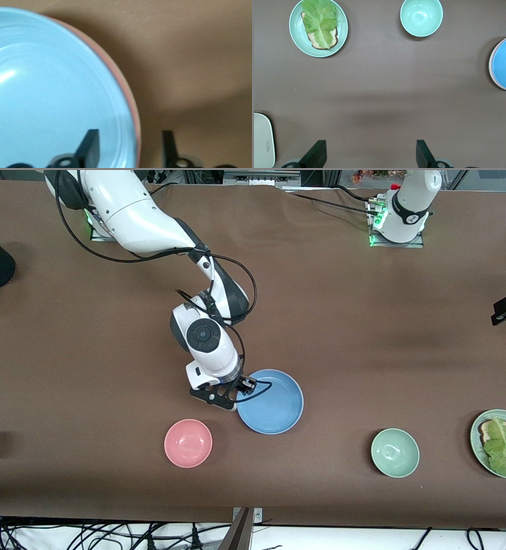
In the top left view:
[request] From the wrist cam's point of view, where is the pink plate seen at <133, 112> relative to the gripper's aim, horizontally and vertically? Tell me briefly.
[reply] You'd go 0 millimetres to the right and 16 millimetres up.
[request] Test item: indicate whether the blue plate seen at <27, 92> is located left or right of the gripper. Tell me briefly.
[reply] Left for the blue plate seen at <27, 92>.
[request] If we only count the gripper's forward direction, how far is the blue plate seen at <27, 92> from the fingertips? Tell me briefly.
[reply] The blue plate seen at <27, 92>: 55 millimetres.
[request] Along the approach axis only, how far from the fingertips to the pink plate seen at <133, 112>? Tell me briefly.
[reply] The pink plate seen at <133, 112> is 20 millimetres ahead.
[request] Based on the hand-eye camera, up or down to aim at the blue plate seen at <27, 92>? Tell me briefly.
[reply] Shift up, then it points at the blue plate seen at <27, 92>.
